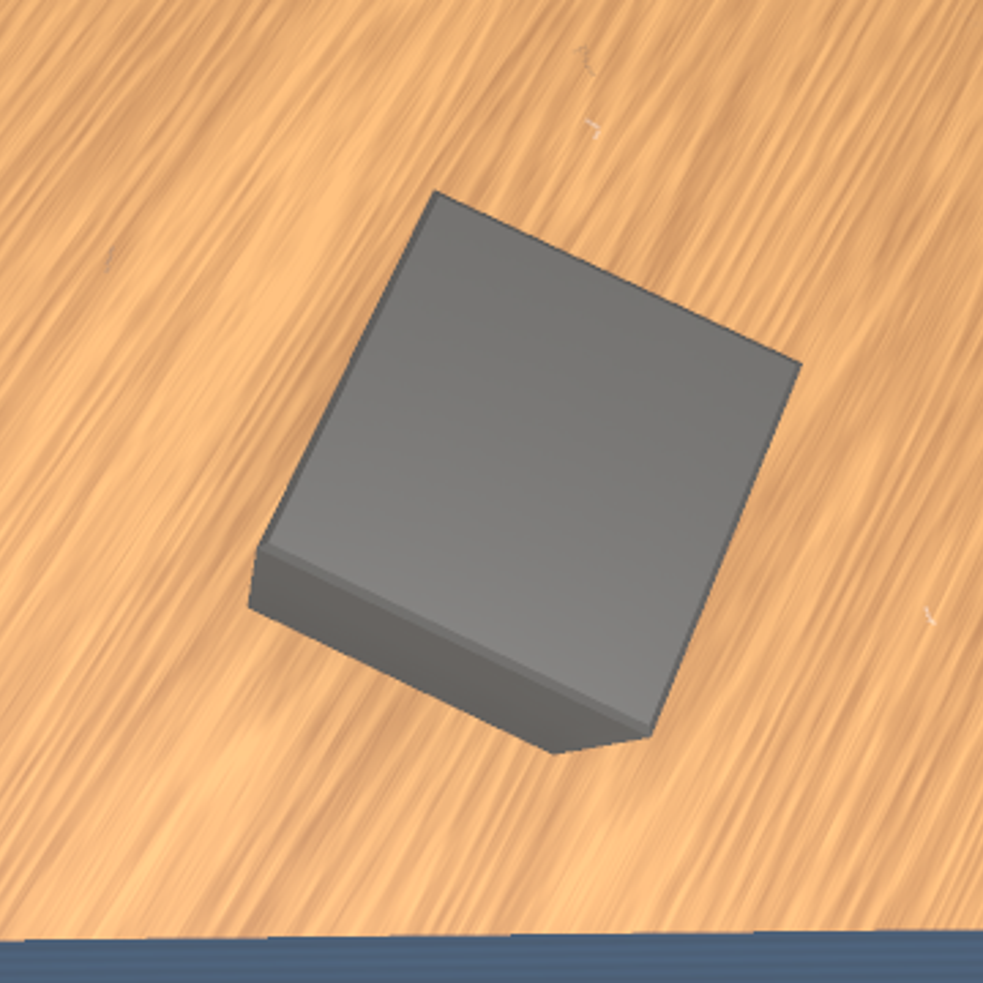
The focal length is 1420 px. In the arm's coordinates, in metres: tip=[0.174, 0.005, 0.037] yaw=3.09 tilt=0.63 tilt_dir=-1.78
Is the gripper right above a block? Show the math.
Block: pixel (522, 484)
Where the gripper would land if lowered vertically: (363, 770)
Gap right in the picture ~ 0.013 m
Gap up in the picture ~ 0.030 m
Picture right, in the arm's axes = (cos(yaw), sin(yaw)) = (cos(3.09), sin(3.09)) = (-0.999, 0.052)
Picture up, in the arm's axes = (-sin(yaw), cos(yaw)) = (-0.052, -0.999)
Move = gap right * picture right + gap up * picture up = 0.013 * (-0.999, 0.052) + 0.030 * (-0.052, -0.999) = (-0.015, -0.029) m
New position = tip + move = (0.174, 0.005) + (-0.015, -0.029) = (0.159, -0.024) m
Length of the move = sqrt((-0.015)**2 + (-0.029)**2) = 0.033 m
Lined up (within 0.02 m)? 0.033 >= 0.02, so no
